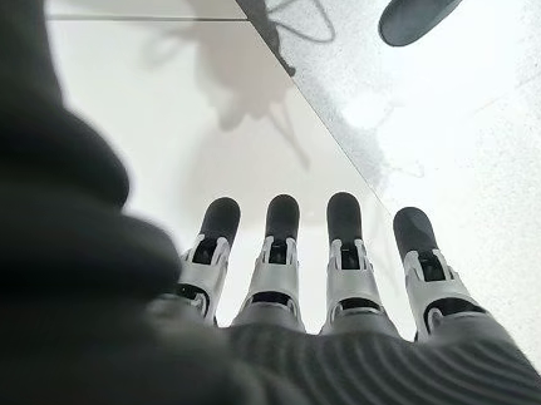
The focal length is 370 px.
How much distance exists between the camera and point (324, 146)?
1.588ft

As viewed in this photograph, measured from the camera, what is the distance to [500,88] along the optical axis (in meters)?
0.517

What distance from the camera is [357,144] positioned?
0.588 m

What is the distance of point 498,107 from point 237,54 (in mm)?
382

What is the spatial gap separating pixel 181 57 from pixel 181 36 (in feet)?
0.083

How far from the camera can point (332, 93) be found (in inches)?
22.26

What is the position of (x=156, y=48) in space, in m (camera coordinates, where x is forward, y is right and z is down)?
(0.273, -0.081, -0.110)

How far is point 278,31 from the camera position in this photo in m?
0.549

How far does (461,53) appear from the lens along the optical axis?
51.1 centimetres

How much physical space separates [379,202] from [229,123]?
36.4 cm

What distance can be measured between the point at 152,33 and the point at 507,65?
473mm

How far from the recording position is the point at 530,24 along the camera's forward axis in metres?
0.481

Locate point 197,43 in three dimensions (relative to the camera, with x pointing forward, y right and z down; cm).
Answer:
(33.2, -6.3, -13.9)

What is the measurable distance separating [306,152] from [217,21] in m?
0.166

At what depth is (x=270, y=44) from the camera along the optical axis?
0.557 meters

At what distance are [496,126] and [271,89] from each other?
0.345 m

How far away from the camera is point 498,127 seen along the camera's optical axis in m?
0.536

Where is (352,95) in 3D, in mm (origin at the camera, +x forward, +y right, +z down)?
(561, 123, -160)
